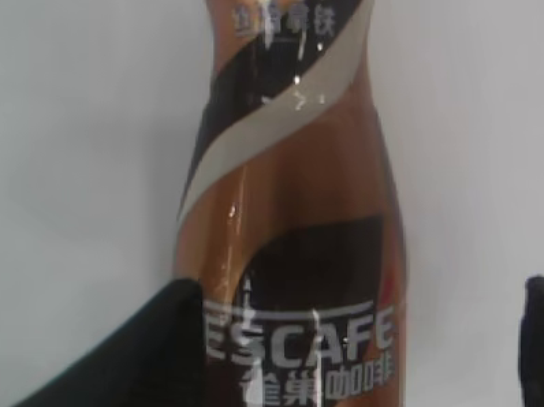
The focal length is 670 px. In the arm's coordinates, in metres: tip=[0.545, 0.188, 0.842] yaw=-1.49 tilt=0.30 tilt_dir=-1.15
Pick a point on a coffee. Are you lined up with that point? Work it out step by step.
Coffee: at (290, 254)
Going straight down, the gripper lands at: (332, 272)
Error right in the picture ≈ -0.009 m
Error up in the picture ≈ 0.004 m
Picture right, in the arm's axes = (cos(yaw), sin(yaw)) = (cos(-1.49), sin(-1.49)) = (0.081, -0.997)
Picture up, in the arm's axes = (-sin(yaw), cos(yaw)) = (0.997, 0.081)
Move = error right · picture right + error up · picture up = -0.009 · (0.081, -0.997) + 0.004 · (0.997, 0.081) = (0.003, 0.009) m
Goal = tip + move = (0.545, 0.188) + (0.003, 0.009) = (0.548, 0.197) m
Distance to move = √(0.003² + 0.009²) = 0.009 m
Lined up (within 0.02 m)? 0.009 < 0.02, so yes
